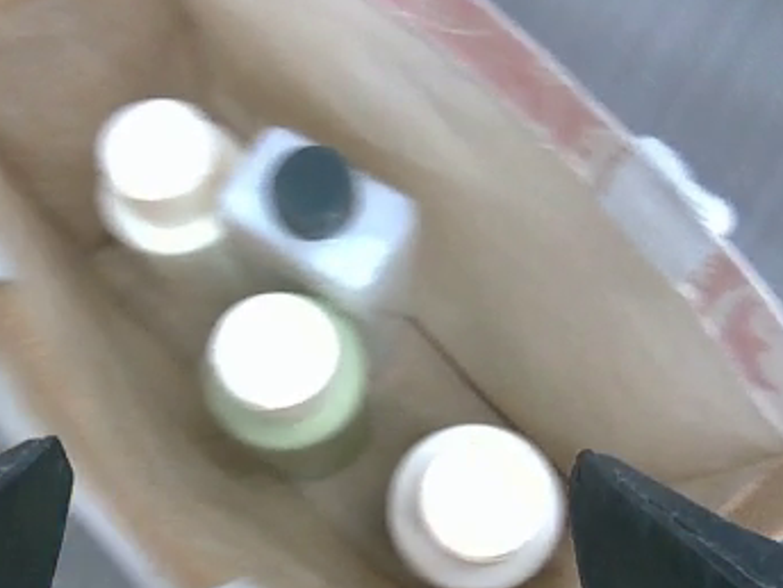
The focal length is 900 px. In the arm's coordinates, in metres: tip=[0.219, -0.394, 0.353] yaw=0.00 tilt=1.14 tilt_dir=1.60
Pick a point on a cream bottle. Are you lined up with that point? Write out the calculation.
Cream bottle: at (474, 504)
Spot straight below the gripper: (366, 556)
Offset right in the image ≈ 0.044 m
Offset up in the image ≈ 0.012 m
Image right, in the arm's axes = (cos(yaw), sin(yaw)) = (cos(0.00), sin(0.00)) = (1.000, 0.000)
Image up, in the arm's axes = (-sin(yaw), cos(yaw)) = (0.000, 1.000)
Move = offset right * image right + offset up * image up = 0.044 * (1.000, 0.000) + 0.012 * (0.000, 1.000) = (0.044, 0.012) m
New position = tip + move = (0.219, -0.394) + (0.044, 0.012) = (0.263, -0.382) m
Distance to move = sqrt(0.044^2 + 0.012^2) = 0.046 m
Lined up (within 0.02 m)? 0.046 >= 0.02, so no
